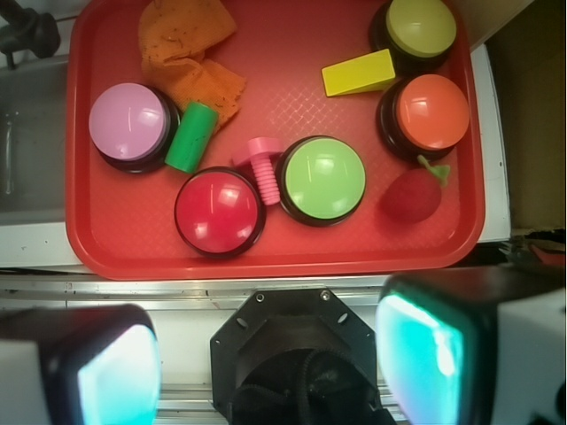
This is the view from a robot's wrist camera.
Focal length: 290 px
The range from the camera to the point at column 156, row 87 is 28.0 cm.
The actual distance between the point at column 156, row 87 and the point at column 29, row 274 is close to 24.6 cm.
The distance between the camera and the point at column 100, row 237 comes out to 29.5 cm.
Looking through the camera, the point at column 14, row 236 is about 30.3 cm away.
